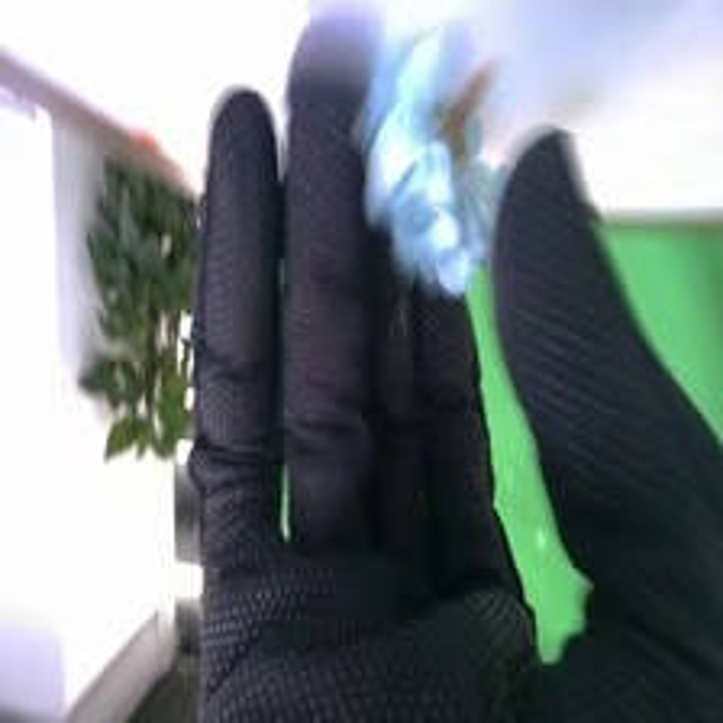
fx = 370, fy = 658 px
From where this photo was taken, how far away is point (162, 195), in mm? 2382
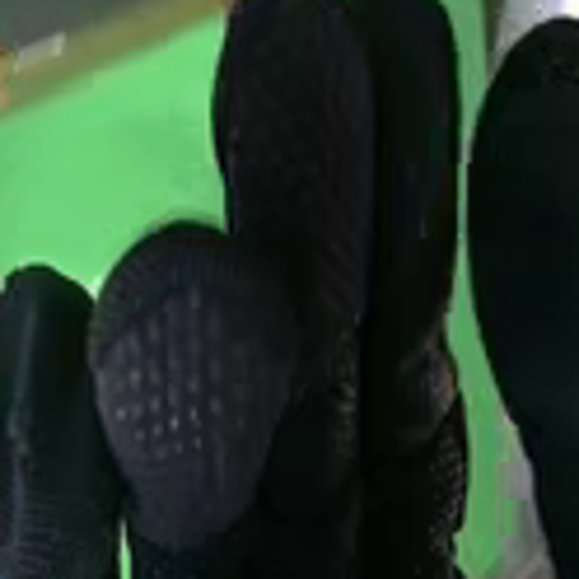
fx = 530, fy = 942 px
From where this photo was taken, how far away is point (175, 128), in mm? 1179
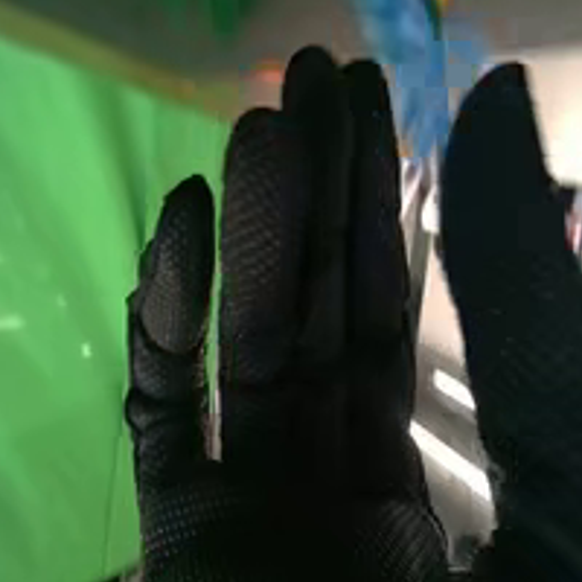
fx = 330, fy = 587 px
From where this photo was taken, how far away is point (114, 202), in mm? 1079
